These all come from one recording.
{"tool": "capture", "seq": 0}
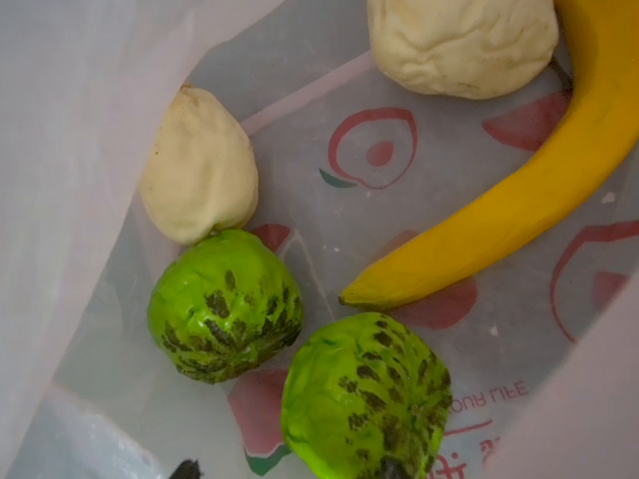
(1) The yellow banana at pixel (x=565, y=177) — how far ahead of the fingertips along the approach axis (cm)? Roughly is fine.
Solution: 9 cm from the fingertips.
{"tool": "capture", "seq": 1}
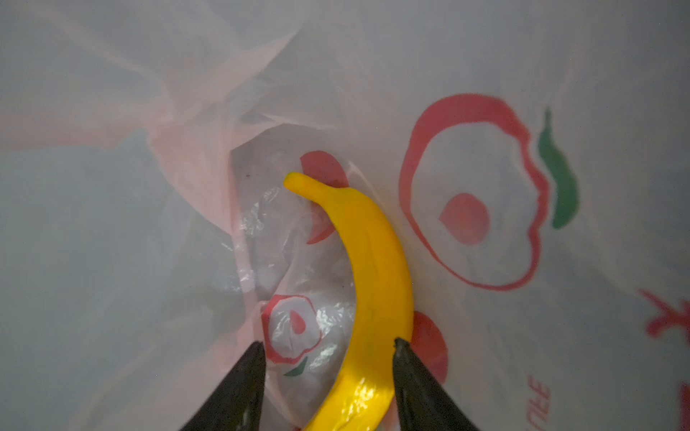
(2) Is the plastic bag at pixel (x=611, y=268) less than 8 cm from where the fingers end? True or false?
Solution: false
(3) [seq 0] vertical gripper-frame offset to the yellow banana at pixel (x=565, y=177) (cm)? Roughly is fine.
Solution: Moving 6 cm up aligns it.
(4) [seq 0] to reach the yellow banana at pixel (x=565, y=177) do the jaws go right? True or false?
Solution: true
